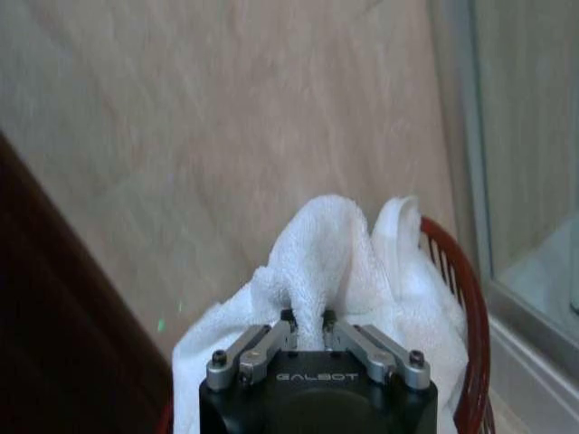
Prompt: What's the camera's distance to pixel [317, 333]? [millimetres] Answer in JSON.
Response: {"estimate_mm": 178}

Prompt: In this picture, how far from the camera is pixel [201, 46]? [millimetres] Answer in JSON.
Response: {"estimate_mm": 305}

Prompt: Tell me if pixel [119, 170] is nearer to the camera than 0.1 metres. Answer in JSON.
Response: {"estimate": false}

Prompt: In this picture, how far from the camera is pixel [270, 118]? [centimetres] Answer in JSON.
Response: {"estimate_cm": 34.6}

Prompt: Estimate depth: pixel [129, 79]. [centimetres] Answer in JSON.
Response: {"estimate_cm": 29.4}

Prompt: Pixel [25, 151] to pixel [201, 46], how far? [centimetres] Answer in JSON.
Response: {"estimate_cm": 18.9}

